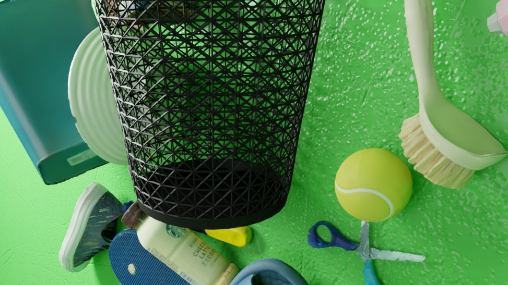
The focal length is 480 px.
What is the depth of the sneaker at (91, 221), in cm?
87.0
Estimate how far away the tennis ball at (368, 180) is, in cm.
42.4
